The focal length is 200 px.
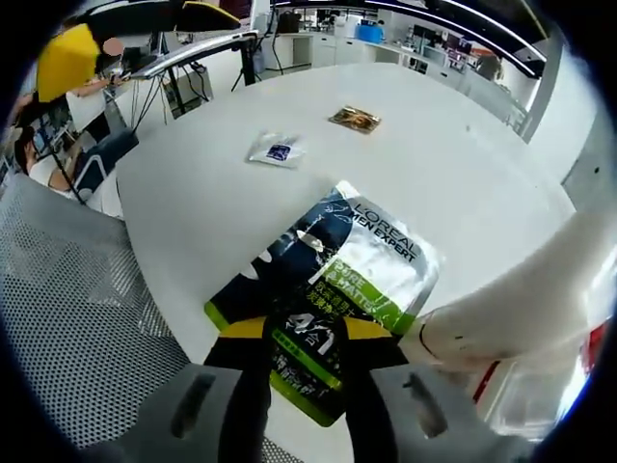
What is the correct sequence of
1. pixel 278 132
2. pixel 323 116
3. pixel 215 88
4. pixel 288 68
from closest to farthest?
pixel 278 132
pixel 323 116
pixel 215 88
pixel 288 68

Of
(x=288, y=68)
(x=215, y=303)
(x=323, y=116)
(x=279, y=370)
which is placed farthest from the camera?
(x=288, y=68)

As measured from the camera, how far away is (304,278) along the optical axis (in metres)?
0.134

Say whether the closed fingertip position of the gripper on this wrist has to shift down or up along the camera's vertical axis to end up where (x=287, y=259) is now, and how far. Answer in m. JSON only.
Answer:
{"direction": "up", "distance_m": 0.035}

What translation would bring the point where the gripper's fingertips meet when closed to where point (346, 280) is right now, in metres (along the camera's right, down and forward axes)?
(0.016, -0.022, 0.006)

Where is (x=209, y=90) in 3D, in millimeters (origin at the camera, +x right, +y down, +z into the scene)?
(-891, -1294, 1384)

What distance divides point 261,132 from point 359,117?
148mm

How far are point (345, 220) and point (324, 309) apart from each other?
7.2cm

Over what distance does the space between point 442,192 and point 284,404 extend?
24.3 cm

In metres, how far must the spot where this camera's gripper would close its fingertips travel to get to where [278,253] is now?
0.053

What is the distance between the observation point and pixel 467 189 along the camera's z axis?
0.195m

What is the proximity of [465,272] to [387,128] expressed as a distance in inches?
8.65

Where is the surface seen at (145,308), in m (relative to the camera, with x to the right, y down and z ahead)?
(-0.135, 0.065, 0.121)

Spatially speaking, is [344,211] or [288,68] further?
[288,68]

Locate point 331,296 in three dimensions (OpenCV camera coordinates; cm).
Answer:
(1.6, 4.3, 12.7)

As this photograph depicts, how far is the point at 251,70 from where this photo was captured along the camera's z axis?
0.467m

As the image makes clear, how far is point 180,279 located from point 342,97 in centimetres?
36.9

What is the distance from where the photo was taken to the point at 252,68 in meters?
0.464

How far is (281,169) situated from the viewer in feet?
0.644

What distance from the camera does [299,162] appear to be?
0.665 ft

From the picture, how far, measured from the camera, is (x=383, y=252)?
0.145m

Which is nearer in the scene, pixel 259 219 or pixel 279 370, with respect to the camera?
pixel 279 370

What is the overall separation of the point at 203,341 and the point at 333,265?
4.15 inches

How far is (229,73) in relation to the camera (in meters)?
1.362

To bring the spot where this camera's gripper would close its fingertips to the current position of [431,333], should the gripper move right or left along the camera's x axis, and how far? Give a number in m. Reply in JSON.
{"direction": "right", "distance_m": 0.051}

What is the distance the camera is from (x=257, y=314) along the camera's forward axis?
12.1cm

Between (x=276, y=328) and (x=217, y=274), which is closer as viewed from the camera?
(x=276, y=328)
